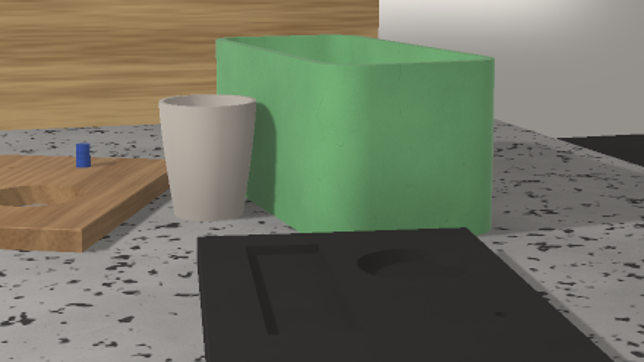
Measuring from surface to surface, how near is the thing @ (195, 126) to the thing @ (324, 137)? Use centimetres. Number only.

0.4

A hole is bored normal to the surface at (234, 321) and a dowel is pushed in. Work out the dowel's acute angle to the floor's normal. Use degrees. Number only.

0

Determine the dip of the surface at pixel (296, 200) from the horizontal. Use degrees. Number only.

90

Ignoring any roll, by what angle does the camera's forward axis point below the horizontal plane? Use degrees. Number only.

12

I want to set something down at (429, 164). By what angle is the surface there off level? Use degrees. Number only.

90

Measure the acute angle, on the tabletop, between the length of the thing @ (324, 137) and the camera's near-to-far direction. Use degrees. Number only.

23

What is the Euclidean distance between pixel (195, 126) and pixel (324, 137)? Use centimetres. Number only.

6.9

